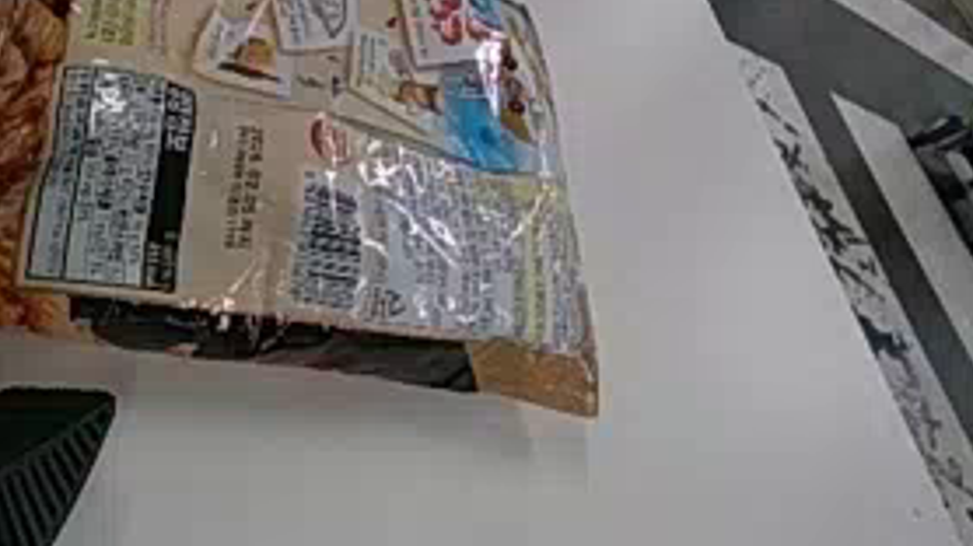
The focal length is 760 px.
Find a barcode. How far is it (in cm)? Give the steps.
Pixel: (327, 267)
Endpoints: (322, 307), (337, 189)
Span in pixels = sqrt((337 - 322)**2 + (307 - 189)**2) = 119 px
Actual span ~ 3.4 cm
Depth = focal length * actual span / span in pixels = 760 * 3.4 / 119 = 21.7 cm
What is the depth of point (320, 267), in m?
0.21
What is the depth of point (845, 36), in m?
3.58
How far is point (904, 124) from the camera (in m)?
3.40
